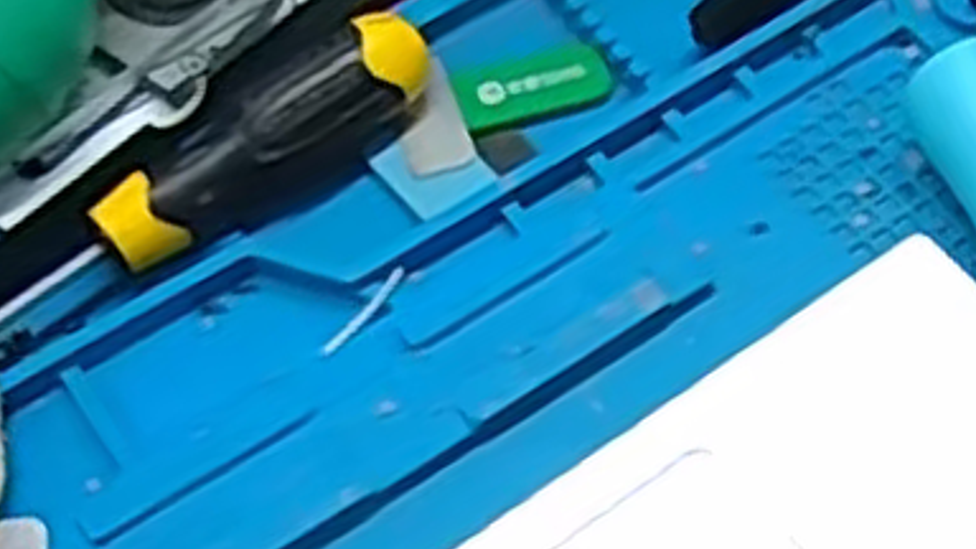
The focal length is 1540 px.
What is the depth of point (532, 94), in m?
0.458
